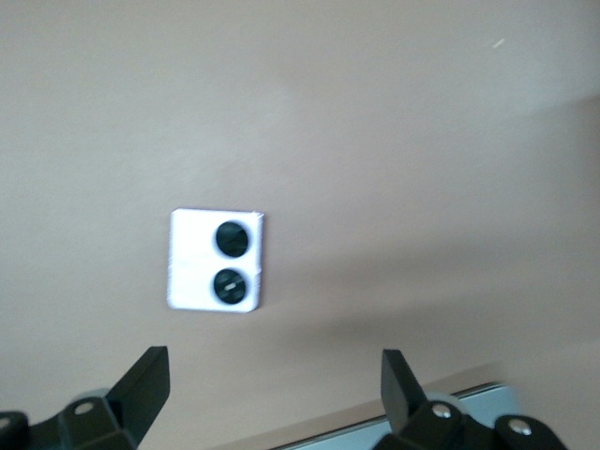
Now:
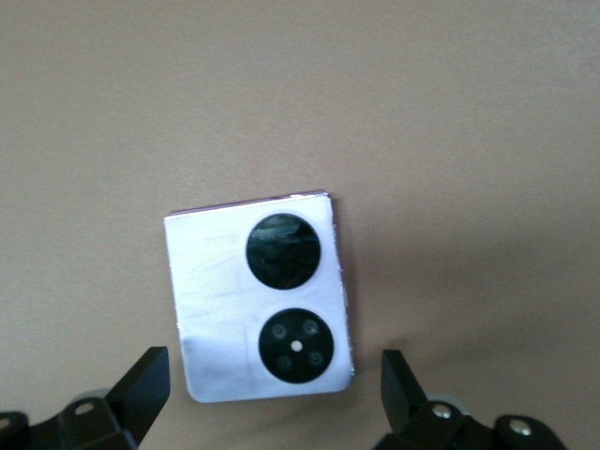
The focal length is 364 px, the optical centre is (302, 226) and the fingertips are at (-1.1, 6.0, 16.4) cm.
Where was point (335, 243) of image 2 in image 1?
[257, 241]
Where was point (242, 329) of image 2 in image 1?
[204, 274]
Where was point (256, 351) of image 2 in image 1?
[209, 286]
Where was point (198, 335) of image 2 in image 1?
[180, 273]
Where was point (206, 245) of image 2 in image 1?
[194, 228]
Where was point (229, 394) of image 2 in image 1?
[190, 305]
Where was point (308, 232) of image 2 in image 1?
[245, 233]
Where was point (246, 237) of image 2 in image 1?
[215, 228]
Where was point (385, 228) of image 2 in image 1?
[289, 236]
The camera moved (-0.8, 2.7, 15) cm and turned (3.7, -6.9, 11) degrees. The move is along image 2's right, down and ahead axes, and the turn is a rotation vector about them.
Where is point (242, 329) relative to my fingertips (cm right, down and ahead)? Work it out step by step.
Match in image 1: (204, 274)
Lens distortion: small, but the parallax is too slight for a reliable depth
Depth ≈ 15.4 cm
Right of the camera = (x − centre x) × depth ÷ focal length = (242 − 302) × 15.4 ÷ 364 = -2.5 cm
Down from the camera = (y − centre y) × depth ÷ focal length = (329 − 226) × 15.4 ÷ 364 = 4.4 cm
Offset = (right, down, depth) − fingertips = (-2.5, 4.4, 15.4) − (-1.1, 6.0, 16.4) = (-1.4, -1.6, -1.0) cm
Would the fingertips close on that exact spot? maybe
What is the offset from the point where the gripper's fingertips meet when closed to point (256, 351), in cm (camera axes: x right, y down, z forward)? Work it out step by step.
Match in image 1: (209, 286)
Lens distortion: small
With the camera's turn undone = (209, 286) rotated by (-3.7, 6.9, -11) degrees = (268, 321)
Parallax in y = 321 − 351 = -30 px
Pixels from centre = 321 − 226 = 95 px
Depth = (focal length × move down − pixels from centre × move ahead) ÷ parallax = (364 × 2.7 − 95 × 15) ÷ (-30) = (982.8 − 1425) ÷ (-30) = -442.2 ÷ (-30) = 14.7 cm
Right of the camera = (x − centre x) × depth ÷ focal length = (256 − 302) × 14.7 ÷ 364 = -1.9 cm
Down from the camera = (y − centre y) × depth ÷ focal length = (351 − 226) × 14.7 ÷ 364 = 5.0 cm
Offset = (right, down, depth) − fingertips = (-1.9, 5.0, 14.7) − (-1.1, 6.0, 16.4) = (-0.8, -1.0, -1.7) cm
Would the fingertips close on that exact spot? maybe
